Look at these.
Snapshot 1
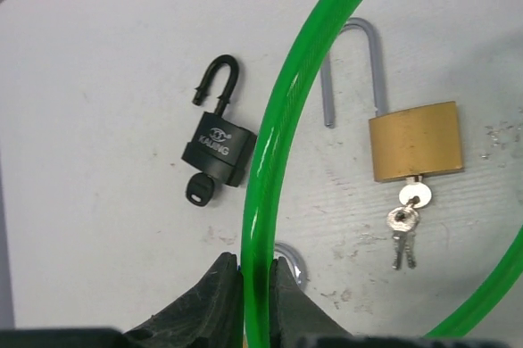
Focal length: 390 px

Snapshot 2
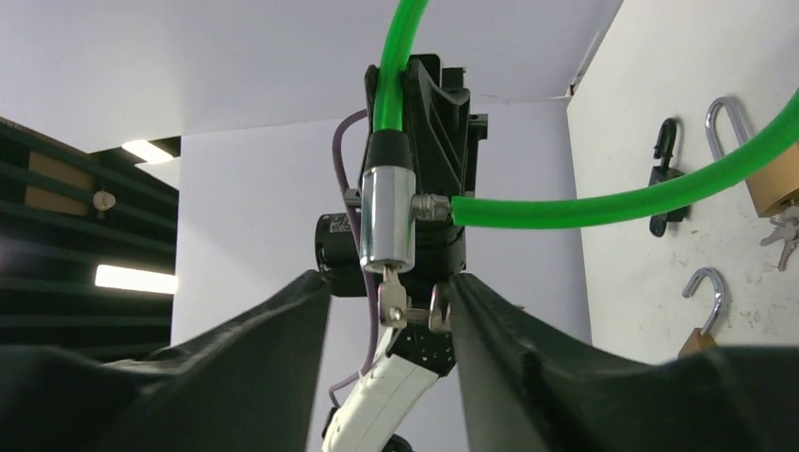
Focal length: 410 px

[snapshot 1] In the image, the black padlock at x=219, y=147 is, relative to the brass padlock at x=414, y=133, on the left.
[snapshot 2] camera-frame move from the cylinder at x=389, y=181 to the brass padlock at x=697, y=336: 307 millimeters to the right, 130 millimeters down and 246 millimeters forward
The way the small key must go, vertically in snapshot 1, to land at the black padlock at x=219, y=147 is up.
